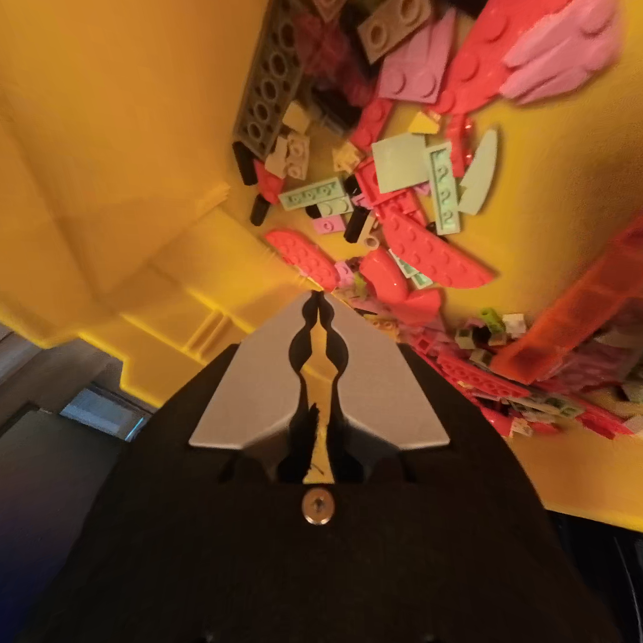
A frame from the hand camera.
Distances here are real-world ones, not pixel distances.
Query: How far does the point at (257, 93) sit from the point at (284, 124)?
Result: 0.013 metres
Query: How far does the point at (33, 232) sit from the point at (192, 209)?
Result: 0.067 metres
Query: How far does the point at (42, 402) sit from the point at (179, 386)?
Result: 2.133 metres
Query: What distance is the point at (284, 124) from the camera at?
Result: 0.102 metres
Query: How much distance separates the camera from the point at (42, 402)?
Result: 1.545 metres
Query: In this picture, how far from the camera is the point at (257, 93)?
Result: 0.096 metres
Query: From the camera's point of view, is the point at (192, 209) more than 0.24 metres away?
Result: no
